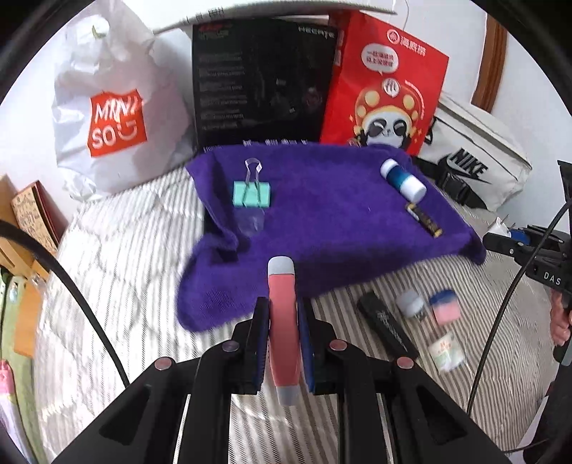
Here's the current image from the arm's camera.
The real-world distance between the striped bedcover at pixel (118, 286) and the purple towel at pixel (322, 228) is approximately 228 mm.
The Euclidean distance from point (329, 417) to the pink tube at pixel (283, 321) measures 96 mm.
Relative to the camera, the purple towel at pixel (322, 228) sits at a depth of 238 mm.
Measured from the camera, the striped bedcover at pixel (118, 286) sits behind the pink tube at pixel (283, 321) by 66 mm.
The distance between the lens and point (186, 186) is 279 mm.
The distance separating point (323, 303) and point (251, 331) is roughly 114 mm.
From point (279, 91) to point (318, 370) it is 342 mm.
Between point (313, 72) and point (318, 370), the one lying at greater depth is point (313, 72).
